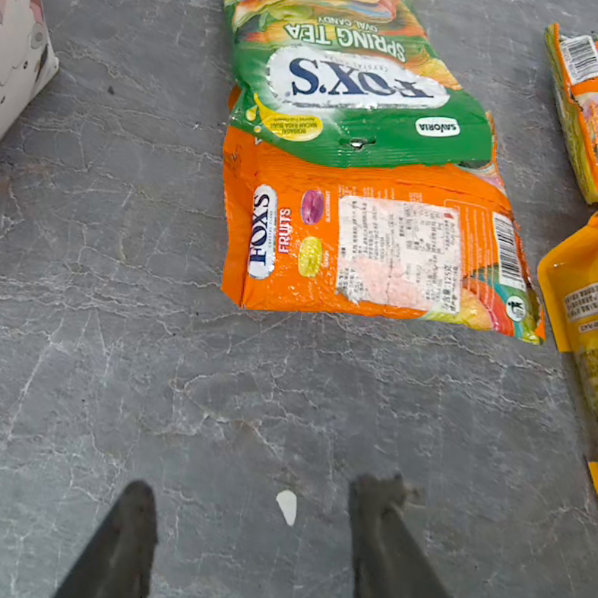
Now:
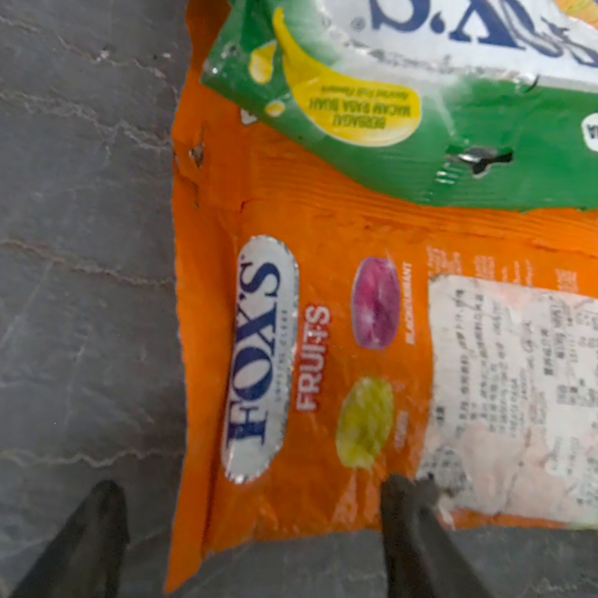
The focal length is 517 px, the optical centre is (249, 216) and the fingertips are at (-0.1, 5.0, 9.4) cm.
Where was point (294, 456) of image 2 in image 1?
[280, 269]
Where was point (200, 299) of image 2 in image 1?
[236, 208]
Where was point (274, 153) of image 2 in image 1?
[267, 152]
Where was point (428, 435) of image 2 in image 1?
[339, 261]
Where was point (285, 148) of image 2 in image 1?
[269, 149]
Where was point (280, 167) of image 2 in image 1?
[270, 158]
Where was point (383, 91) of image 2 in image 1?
[302, 118]
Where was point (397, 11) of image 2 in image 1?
[304, 87]
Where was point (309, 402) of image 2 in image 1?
[284, 248]
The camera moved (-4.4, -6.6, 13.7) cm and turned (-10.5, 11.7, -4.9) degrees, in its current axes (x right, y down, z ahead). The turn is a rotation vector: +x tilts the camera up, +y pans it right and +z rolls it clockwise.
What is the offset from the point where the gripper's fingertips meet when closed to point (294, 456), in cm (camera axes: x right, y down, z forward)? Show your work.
Match in image 1: (280, 269)
Lens distortion: small
With the camera's turn undone = (280, 269) rotated by (10.5, -11.7, 4.9) degrees = (173, 172)
Parallax in y = 172 − 456 = -284 px
Pixels from centre = 172 − 216 = -44 px
Depth = (focal length × move down − pixels from centre × move ahead) / parallax = (517 × (-6.6) − (-44) × 13.7) / (-284) = (-3412.2 − (-602.8)) / (-284) = -2809.4 / (-284) = 9.9 cm
Right of the camera ≈ 0.9 cm
Down from the camera ≈ 4.3 cm
Offset = (right, down, depth) − fingertips = (0.9, 4.3, 9.9) − (-0.1, 5.0, 9.4) = (1.0, -0.7, 0.5) cm
Would the fingertips close on that exact spot? maybe
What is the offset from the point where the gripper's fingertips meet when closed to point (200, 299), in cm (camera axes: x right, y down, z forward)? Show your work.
Match in image 1: (236, 208)
Lens distortion: small
With the camera's turn undone = (236, 208) rotated by (10.5, -11.7, 4.9) degrees = (132, 104)
Parallax in y = 104 − 299 = -195 px
Pixels from centre = 104 − 216 = -112 px
Depth = (focal length × move down − pixels from centre × move ahead) / parallax = (517 × (-6.6) − (-112) × 13.7) / (-195) = (-3412.2 − (-1534.4)) / (-195) = -1877.8 / (-195) = 9.6 cm
Right of the camera = (x − centre x) × depth / focal length = (200 − 249) × 9.6 / 517 = -0.9 cm
Down from the camera = (y − centre y) × depth / focal length = (299 − 216) × 9.6 / 517 = 1.5 cm
Offset = (right, down, depth) − fingertips = (-0.9, 1.5, 9.6) − (-0.1, 5.0, 9.4) = (-0.8, -3.5, 0.2) cm
Would the fingertips close on that exact spot? no
